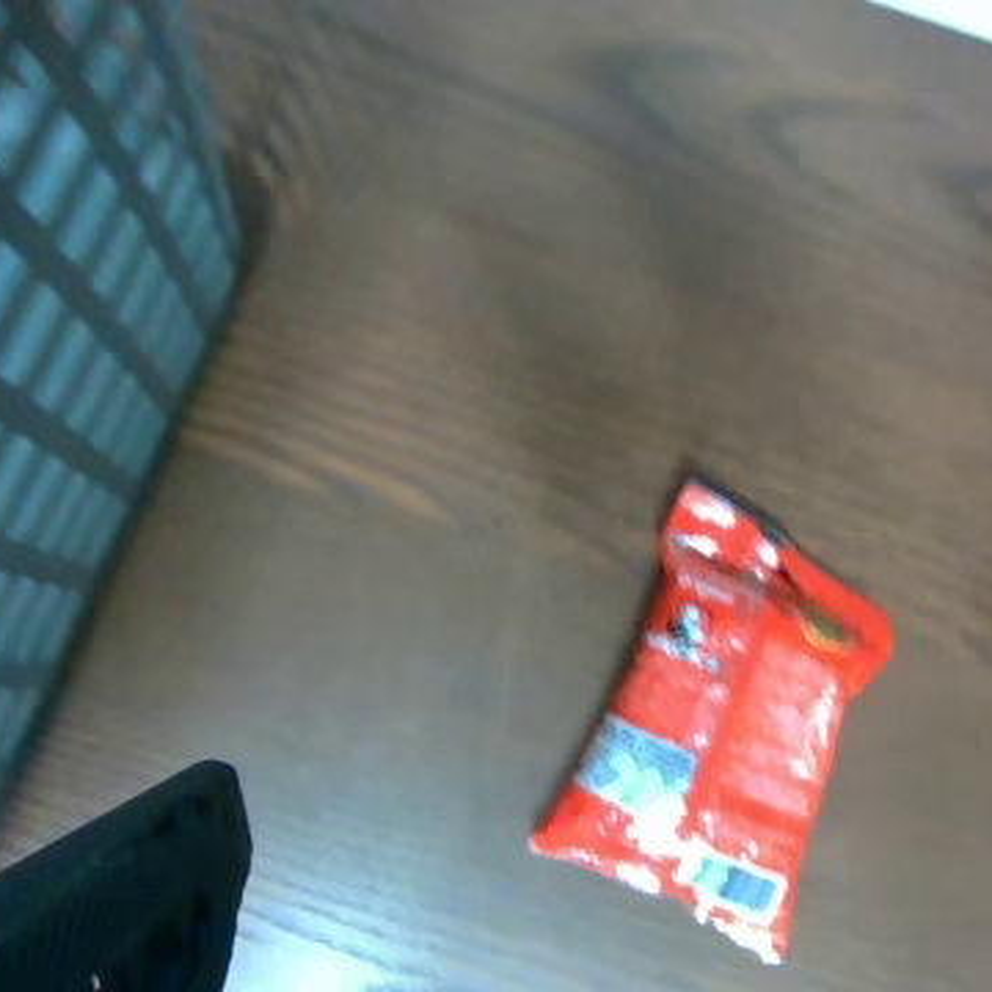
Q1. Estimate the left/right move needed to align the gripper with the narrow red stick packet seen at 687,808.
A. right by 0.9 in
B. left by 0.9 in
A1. A. right by 0.9 in

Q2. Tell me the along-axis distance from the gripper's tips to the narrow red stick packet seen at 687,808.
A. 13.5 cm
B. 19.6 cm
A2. B. 19.6 cm

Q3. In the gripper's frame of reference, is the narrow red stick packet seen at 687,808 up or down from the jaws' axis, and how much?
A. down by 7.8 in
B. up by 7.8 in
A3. A. down by 7.8 in

